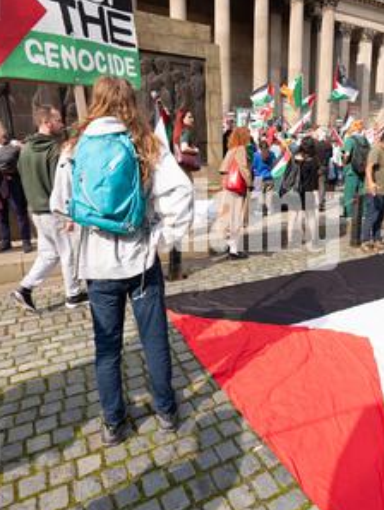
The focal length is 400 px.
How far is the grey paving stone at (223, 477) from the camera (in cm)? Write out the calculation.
Edges: (224, 466), (224, 491)
Real size ≈ 14.7 cm
Size in pixels = 491 − 466 = 25 px
Depth = focal length × real size / size in pixels = 400 × 14.7 / 25 = 235.2 cm
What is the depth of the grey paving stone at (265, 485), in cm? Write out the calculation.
Edges: (258, 475), (271, 496)
Real size ≈ 14.4 cm
Size in pixels = √((271 − 258)² + (496 − 475)²) = 25 px
Depth = focal length × real size / size in pixels = 400 × 14.4 / 25 = 230.4 cm
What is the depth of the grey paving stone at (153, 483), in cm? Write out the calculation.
Edges: (142, 488), (166, 477)
Real size ≈ 14.9 cm
Size in pixels = √((166 − 142)² + (488 − 477)²) = 26 px
Depth = focal length × real size / size in pixels = 400 × 14.9 / 26 = 229.2 cm
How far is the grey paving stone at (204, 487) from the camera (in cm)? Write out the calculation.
Edges: (199, 476), (207, 501)
Real size ≈ 14.8 cm
Size in pixels = √((207 − 199)² + (501 − 476)²) = 26 px
Depth = focal length × real size / size in pixels = 400 × 14.8 / 26 = 227.7 cm
